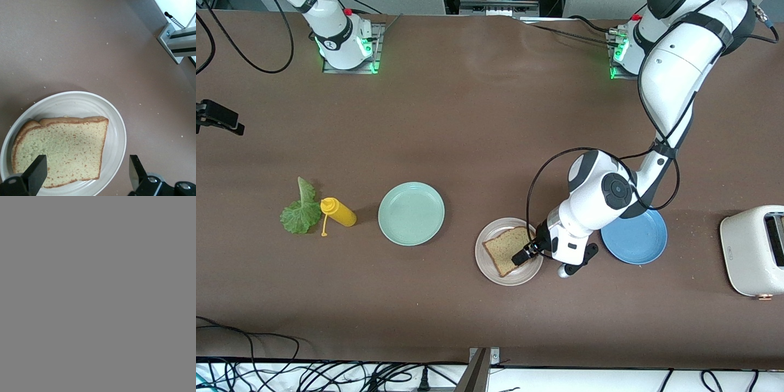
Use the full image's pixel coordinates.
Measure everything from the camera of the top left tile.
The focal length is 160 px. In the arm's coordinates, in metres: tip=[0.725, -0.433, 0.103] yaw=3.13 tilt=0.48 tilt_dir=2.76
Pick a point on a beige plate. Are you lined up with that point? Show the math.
Beige plate: at (117, 135)
Going straight down, the gripper lands at: (66, 128)
Error right in the picture ≈ 0.097 m
Error up in the picture ≈ -0.039 m
Picture right, in the arm's axes = (cos(yaw), sin(yaw)) = (cos(3.13), sin(3.13)) = (-1.000, 0.012)
Picture up, in the arm's axes = (-sin(yaw), cos(yaw)) = (-0.012, -1.000)
Move = error right · picture right + error up · picture up = 0.097 · (-1.000, 0.012) + (-0.039) · (-0.012, -1.000) = (-0.097, 0.040) m
Goal = tip + move = (0.725, -0.433) + (-0.097, 0.040) = (0.628, -0.393) m
Distance to move = √((-0.097)² + 0.040²) = 0.105 m
Lined up (within 0.02 m)? 0.105 ≥ 0.02, so no
